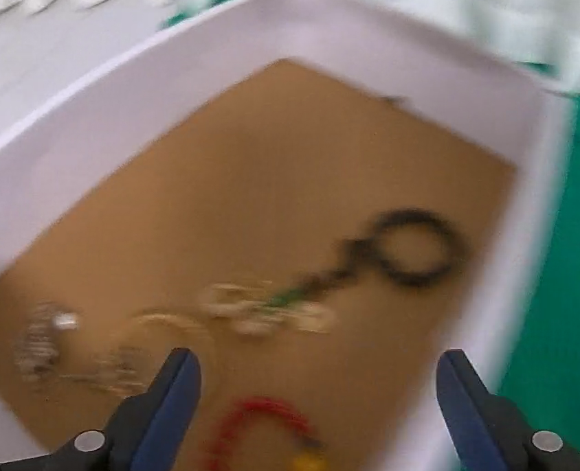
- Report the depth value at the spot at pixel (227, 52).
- The depth is 38.2 centimeters.
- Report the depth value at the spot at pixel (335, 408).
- The depth is 23.9 centimeters.
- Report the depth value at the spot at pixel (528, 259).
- The depth is 19.8 centimeters.
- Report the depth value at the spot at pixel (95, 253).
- The depth is 29.2 centimeters.
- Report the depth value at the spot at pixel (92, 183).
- The depth is 32.5 centimeters.
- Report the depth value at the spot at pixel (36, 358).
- The depth is 23.9 centimeters.
